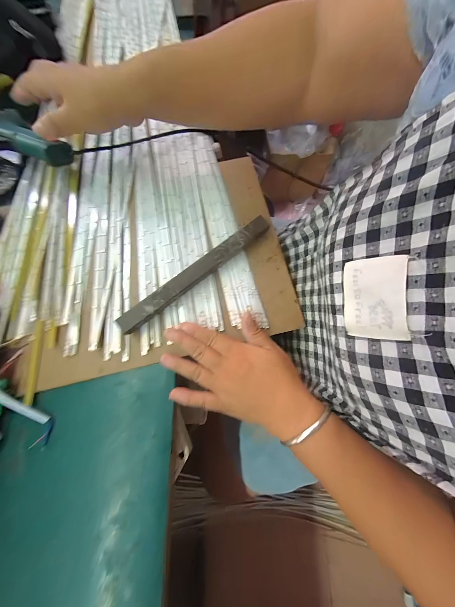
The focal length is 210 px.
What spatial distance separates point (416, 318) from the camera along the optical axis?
13.4 cm

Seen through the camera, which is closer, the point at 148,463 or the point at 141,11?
the point at 148,463

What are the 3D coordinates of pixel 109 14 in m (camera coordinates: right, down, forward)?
(-0.208, -0.512, 0.379)

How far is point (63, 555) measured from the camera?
8.29 inches

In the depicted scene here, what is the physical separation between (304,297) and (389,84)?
213 millimetres

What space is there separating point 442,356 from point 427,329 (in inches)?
0.63

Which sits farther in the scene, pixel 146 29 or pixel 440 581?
pixel 146 29

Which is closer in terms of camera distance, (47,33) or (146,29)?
(47,33)

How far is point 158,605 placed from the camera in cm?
19.9

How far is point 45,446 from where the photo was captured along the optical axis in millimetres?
233

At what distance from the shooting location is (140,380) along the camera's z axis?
24.9 centimetres

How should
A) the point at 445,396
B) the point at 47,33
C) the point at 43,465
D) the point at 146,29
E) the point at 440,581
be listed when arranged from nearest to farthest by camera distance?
the point at 445,396
the point at 440,581
the point at 43,465
the point at 47,33
the point at 146,29

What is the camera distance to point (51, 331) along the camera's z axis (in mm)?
251

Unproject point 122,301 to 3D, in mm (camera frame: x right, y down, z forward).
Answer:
(-130, -2, 265)

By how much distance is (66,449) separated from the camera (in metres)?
0.234

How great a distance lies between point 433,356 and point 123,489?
29.7cm

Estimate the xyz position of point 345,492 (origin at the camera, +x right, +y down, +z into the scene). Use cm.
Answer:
(10.2, 16.3, 18.5)

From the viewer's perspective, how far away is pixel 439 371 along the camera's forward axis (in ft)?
0.414

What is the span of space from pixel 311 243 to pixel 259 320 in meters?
0.114

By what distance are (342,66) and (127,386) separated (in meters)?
0.392

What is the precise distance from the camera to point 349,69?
0.201 m

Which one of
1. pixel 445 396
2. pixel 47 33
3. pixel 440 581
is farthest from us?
pixel 47 33

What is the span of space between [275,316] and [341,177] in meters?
1.117
